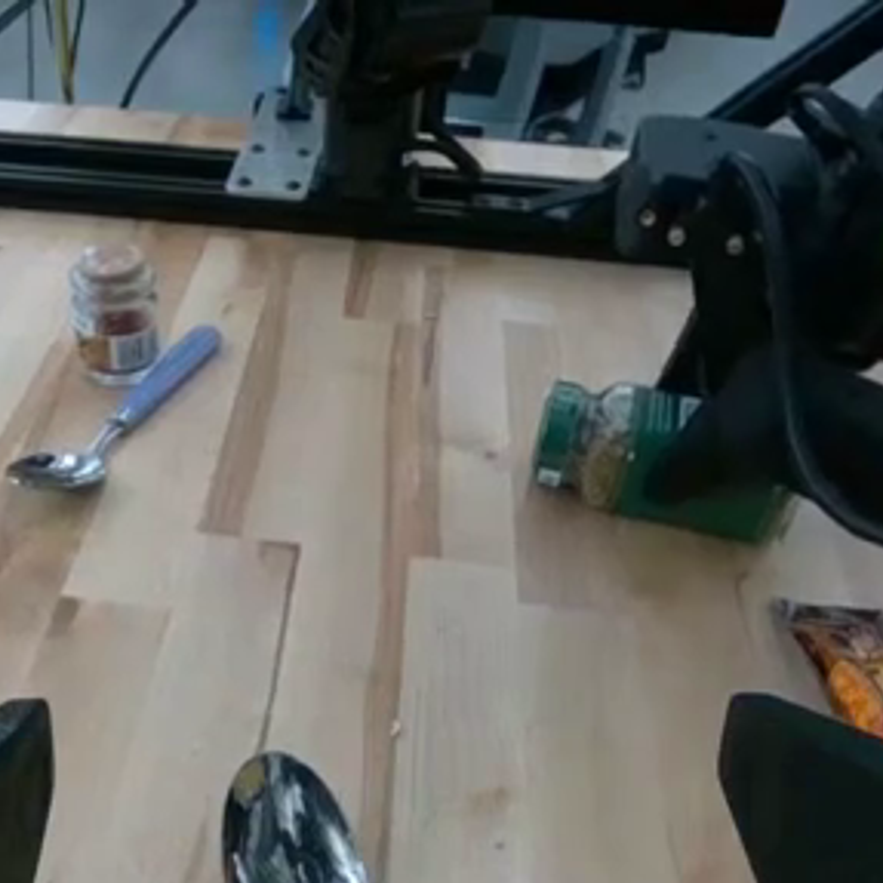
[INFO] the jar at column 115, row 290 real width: 0.039 m.
